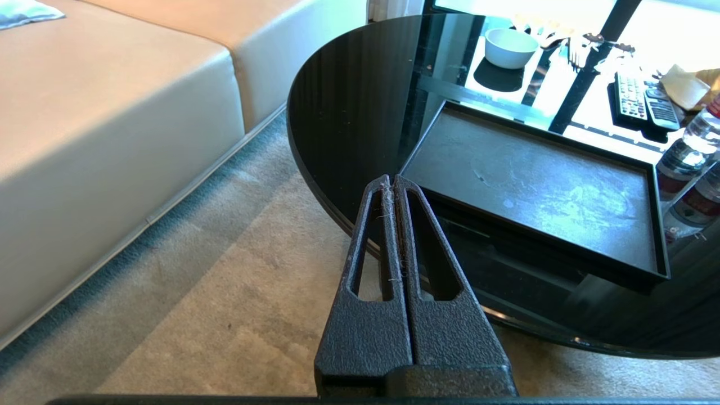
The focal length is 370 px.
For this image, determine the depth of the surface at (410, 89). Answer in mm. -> 729 mm
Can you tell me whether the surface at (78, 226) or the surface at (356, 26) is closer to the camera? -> the surface at (78, 226)
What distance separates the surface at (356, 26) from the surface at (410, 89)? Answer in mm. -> 921 mm
